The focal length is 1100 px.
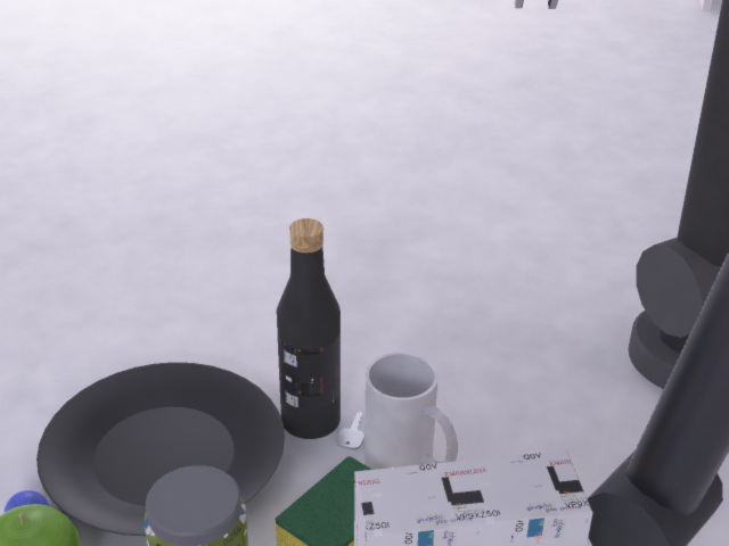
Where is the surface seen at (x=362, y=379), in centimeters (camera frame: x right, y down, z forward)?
(-0.2, 11.2, 116.5)

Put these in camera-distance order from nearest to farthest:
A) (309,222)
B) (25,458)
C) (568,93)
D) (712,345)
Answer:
(712,345)
(309,222)
(25,458)
(568,93)

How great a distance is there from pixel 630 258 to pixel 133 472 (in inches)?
25.87

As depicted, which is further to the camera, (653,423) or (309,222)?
(309,222)

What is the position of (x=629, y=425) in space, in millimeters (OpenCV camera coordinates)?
(267, 154, 1112)

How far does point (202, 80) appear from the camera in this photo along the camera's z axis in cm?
173.8

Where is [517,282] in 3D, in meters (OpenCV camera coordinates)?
(0.182, 0.011, 1.309)

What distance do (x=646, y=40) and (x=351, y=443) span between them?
3.593 ft

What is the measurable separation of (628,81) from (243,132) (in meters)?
0.621

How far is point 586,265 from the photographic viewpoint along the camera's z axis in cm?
133.9

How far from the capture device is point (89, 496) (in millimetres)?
1013

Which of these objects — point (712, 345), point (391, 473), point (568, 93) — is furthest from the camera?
point (568, 93)

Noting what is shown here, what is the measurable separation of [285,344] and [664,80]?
3.233ft

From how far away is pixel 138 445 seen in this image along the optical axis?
1.076m

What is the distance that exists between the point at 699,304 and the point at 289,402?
40.9 cm

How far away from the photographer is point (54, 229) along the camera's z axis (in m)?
1.390

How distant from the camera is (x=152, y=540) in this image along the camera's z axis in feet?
2.744

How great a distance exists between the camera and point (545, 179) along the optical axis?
1.504m

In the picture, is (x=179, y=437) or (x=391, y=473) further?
(x=179, y=437)

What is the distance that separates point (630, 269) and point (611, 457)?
328 millimetres

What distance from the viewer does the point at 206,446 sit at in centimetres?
107.6

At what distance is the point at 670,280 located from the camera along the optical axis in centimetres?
110.2

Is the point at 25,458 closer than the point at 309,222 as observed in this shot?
No
